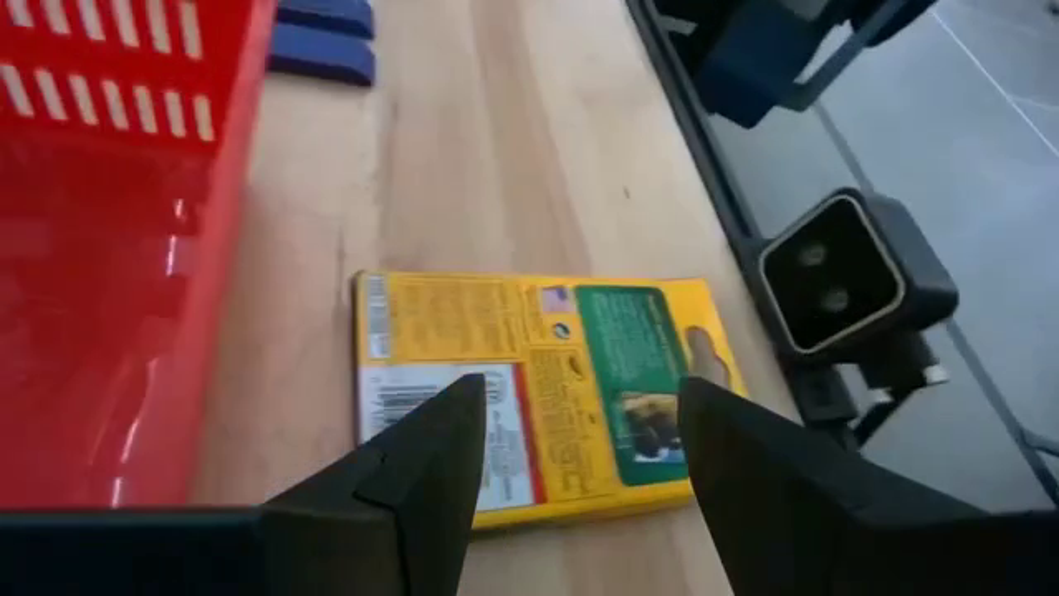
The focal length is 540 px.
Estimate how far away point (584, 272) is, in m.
0.18
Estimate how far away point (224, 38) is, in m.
0.13
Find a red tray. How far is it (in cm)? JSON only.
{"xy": [129, 73], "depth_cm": 13.3}
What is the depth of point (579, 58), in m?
0.25
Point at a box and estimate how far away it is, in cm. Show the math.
Position in the image: (575, 341)
Endpoints: (544, 520), (549, 277)
Apparent size = √((549 - 544)² + (520 - 277)²) = 243 px
Physical size ≈ 6.9 cm
Depth = focal length × physical size / apparent size = 540 × 6.9 / 243 = 15.3 cm
